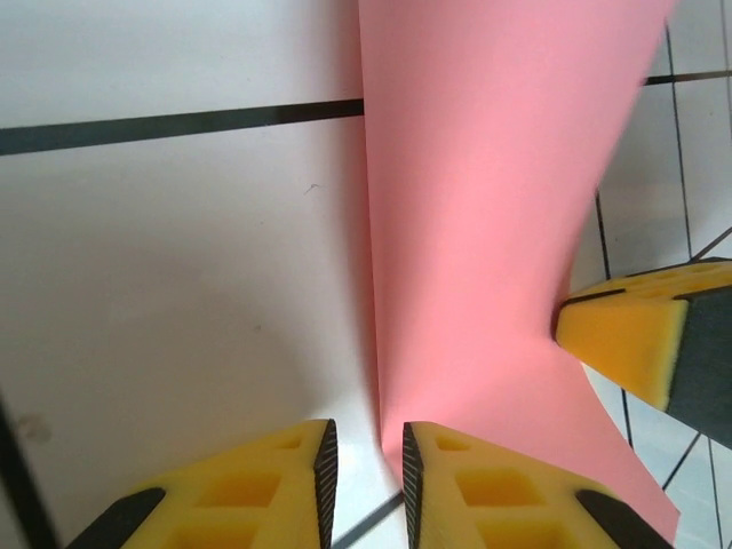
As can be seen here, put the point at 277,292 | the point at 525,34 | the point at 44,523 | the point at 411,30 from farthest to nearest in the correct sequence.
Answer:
the point at 525,34, the point at 411,30, the point at 277,292, the point at 44,523

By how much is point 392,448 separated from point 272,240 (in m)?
0.06

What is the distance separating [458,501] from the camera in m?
0.06

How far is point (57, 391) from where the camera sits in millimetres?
73

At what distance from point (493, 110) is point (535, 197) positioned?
0.04 metres

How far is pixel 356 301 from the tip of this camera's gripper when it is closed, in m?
0.03

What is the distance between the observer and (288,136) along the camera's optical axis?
99 mm

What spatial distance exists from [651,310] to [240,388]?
0.12 m

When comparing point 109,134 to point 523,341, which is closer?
point 109,134

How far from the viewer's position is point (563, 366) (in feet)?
0.55

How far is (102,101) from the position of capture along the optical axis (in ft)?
0.25

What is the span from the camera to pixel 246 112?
0.305ft

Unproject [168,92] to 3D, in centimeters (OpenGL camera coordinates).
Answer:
(-3.6, 3.4, -8.4)

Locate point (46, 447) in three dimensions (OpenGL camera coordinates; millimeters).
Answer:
(-51, -28, -73)

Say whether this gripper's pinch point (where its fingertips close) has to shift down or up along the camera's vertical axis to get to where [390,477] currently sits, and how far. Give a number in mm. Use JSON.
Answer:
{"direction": "down", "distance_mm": 18}

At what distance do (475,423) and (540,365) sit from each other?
0.04m

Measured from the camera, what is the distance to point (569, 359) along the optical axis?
17.1 cm

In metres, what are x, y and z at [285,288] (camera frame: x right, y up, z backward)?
(-0.017, -0.003, -0.099)

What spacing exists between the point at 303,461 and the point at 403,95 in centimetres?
9.0

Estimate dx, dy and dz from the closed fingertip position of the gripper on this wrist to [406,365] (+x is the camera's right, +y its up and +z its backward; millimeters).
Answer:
(10, 11, -26)

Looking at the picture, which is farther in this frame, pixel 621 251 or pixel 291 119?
pixel 621 251

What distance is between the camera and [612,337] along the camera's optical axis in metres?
0.15

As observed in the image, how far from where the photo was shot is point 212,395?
8.9 cm

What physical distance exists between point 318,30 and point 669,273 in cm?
15.1

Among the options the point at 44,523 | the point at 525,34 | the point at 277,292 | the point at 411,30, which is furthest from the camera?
the point at 525,34

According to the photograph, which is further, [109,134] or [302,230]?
[302,230]

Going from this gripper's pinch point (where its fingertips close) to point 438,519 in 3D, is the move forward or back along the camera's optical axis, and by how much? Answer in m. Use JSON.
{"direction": "back", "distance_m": 0.036}
